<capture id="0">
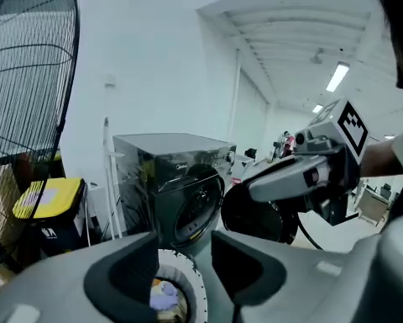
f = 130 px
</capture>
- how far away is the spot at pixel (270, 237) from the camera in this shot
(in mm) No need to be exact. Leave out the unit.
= 586
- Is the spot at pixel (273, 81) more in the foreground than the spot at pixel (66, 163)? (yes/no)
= No
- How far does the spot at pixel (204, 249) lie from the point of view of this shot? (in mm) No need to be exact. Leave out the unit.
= 904
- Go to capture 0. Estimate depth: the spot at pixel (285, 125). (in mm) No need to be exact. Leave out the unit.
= 4612
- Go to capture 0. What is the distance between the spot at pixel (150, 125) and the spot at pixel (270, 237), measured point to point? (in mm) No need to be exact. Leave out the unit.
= 1212
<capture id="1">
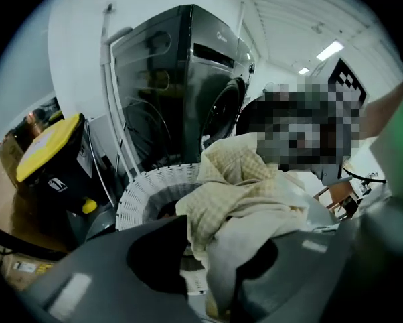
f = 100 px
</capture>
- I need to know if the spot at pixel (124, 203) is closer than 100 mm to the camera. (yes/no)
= No
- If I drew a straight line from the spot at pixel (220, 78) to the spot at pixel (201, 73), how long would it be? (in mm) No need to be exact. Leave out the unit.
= 92
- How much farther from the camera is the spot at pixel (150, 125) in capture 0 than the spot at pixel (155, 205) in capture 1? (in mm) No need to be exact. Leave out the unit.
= 644
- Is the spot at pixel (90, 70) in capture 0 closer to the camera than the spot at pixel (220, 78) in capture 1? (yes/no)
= No
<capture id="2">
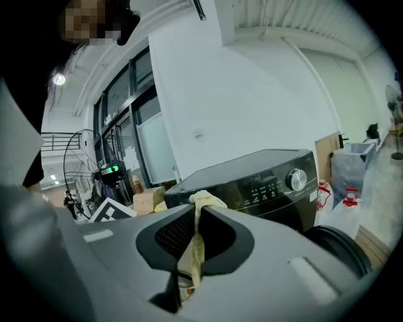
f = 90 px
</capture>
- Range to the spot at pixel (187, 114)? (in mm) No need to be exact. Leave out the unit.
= 1077
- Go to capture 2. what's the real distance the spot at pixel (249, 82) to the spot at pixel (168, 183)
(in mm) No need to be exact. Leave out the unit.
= 1948
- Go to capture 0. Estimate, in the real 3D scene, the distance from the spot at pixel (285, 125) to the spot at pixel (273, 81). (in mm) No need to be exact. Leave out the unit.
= 2032
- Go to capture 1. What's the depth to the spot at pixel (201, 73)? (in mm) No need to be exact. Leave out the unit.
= 195
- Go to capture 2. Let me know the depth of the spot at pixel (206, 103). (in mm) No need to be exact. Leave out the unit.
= 1003
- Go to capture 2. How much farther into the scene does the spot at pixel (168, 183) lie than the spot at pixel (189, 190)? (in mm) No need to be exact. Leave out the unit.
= 1368
